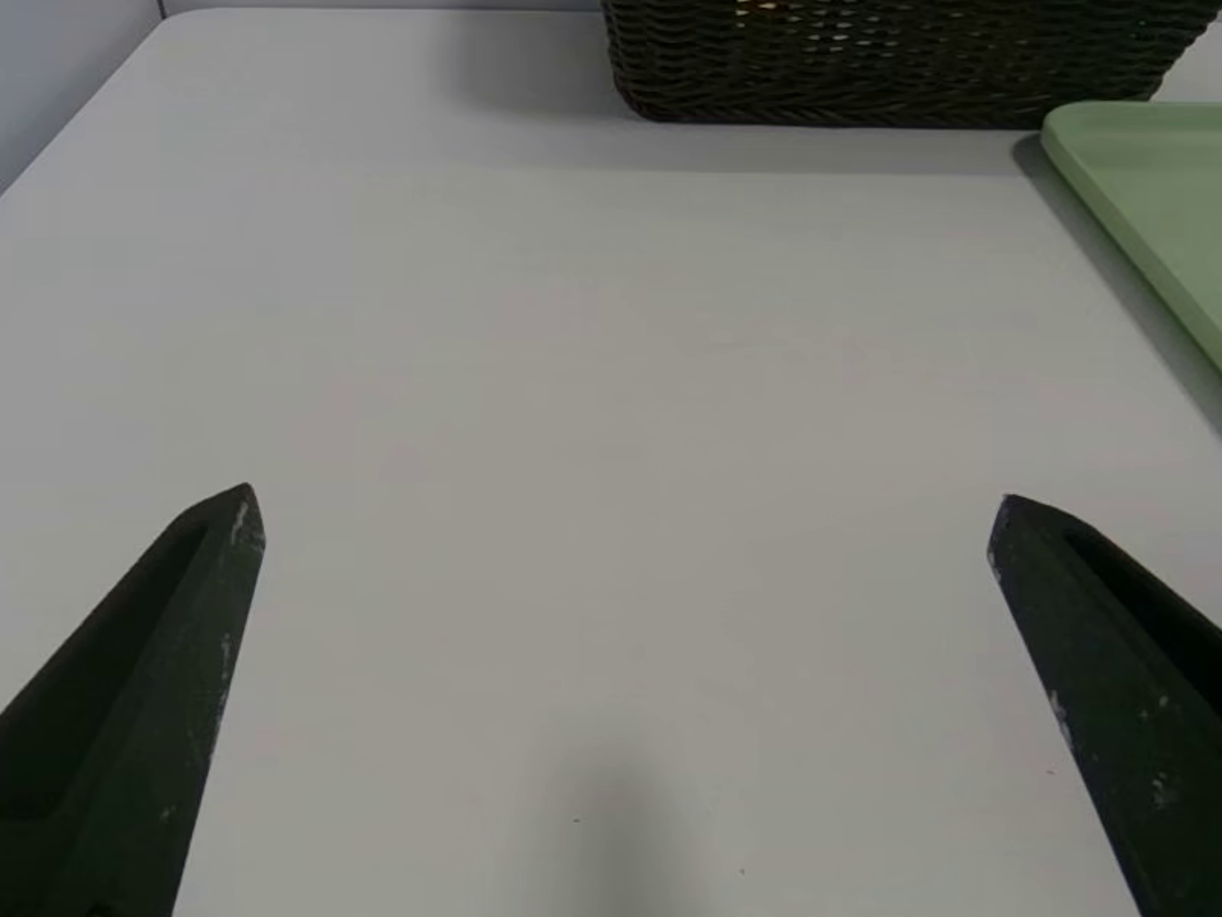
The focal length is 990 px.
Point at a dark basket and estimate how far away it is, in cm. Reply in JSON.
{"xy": [900, 63], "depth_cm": 41.0}
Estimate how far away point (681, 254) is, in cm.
35.4
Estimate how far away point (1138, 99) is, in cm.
42.8
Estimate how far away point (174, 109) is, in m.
0.450
